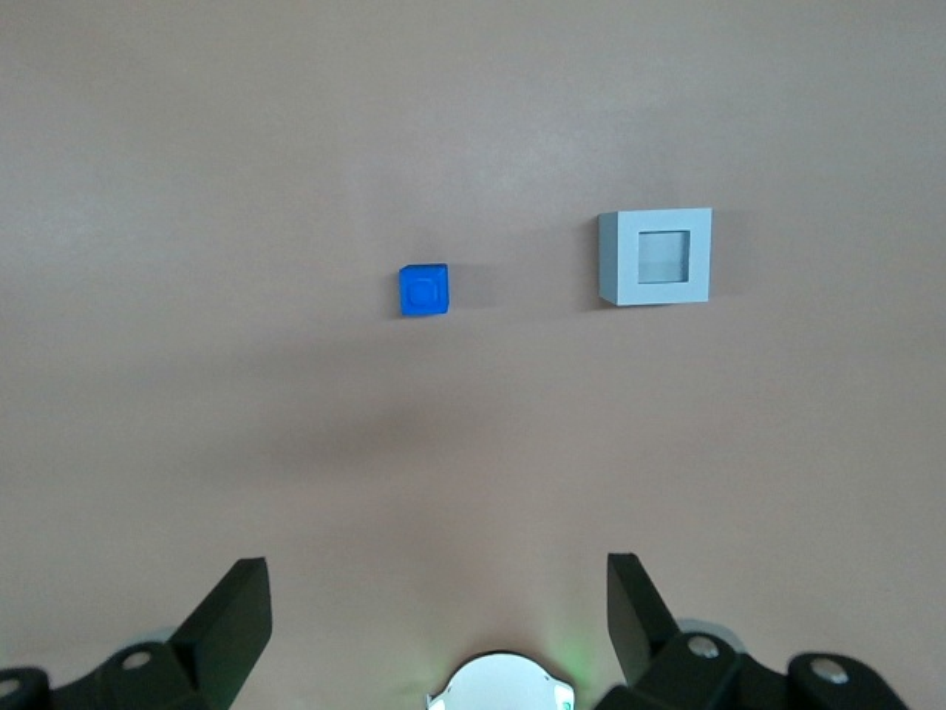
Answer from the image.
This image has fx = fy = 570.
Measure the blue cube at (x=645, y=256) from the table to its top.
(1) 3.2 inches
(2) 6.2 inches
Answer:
1
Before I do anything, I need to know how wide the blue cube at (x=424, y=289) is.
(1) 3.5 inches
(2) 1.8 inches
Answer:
2
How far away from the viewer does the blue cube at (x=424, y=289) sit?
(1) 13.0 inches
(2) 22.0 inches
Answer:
2
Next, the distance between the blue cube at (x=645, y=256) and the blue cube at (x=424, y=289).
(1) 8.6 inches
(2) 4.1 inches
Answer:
1
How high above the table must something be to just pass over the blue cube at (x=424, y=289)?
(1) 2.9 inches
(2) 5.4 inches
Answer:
1
